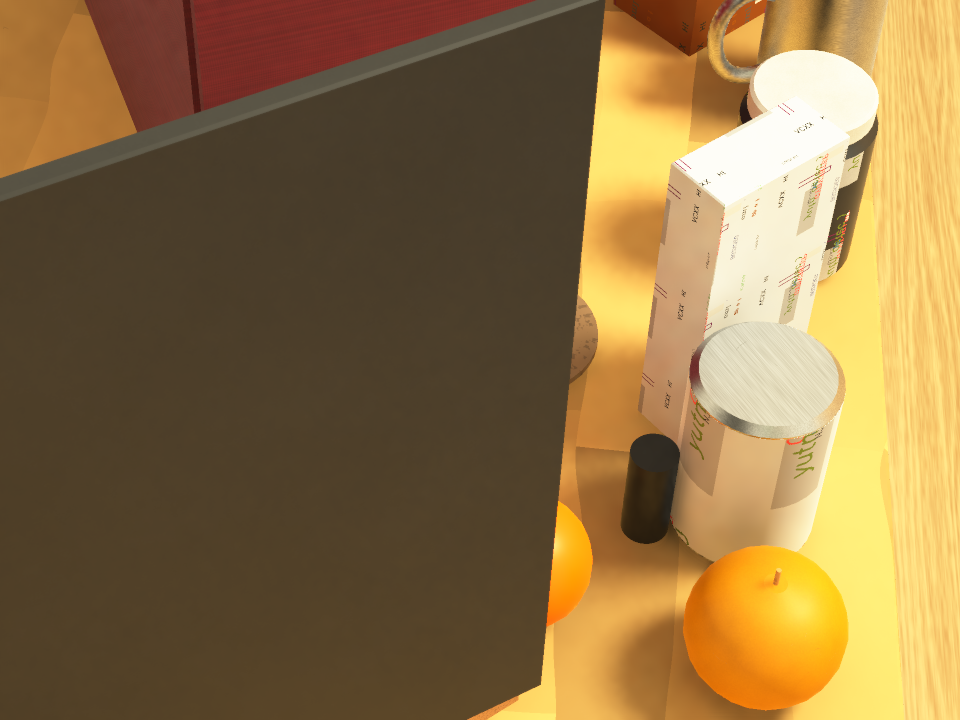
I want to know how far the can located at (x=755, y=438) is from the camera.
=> The can located at (x=755, y=438) sits about 36.1in away.
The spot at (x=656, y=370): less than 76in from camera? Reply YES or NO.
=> YES
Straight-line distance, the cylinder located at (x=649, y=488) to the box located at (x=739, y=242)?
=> The distance is about 5.1in.
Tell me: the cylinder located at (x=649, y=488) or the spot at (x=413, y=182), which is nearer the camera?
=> The spot at (x=413, y=182) is nearer.
